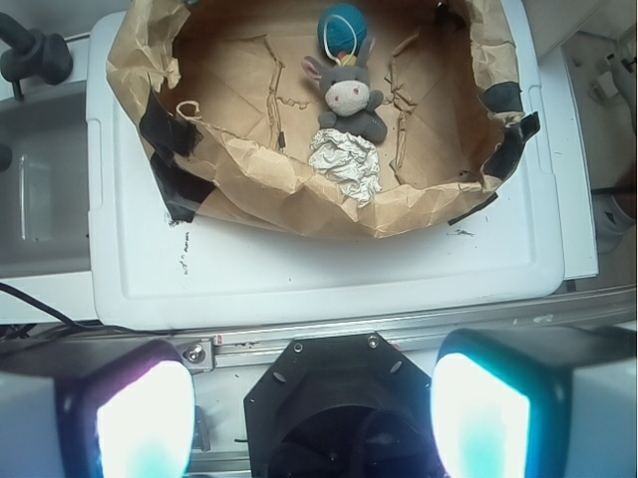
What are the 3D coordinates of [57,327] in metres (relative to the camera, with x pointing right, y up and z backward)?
(-0.219, -0.074, -0.278)

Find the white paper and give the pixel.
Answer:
(346, 164)

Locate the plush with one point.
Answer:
[348,98]

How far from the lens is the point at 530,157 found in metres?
0.274

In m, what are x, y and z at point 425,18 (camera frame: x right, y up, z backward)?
(0.106, 0.197, -0.273)

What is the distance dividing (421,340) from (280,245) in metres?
0.138

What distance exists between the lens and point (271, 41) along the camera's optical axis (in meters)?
0.273

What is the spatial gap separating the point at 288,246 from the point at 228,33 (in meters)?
0.188

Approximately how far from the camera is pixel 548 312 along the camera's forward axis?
269 millimetres

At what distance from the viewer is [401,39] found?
27.7cm

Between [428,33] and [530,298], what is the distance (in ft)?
0.803

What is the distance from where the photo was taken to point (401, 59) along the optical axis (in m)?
0.276

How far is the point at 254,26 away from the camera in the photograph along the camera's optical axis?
0.270 metres

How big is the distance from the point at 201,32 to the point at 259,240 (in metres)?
0.184

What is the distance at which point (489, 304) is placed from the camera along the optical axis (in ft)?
0.881

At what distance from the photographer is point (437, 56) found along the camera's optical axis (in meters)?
0.273
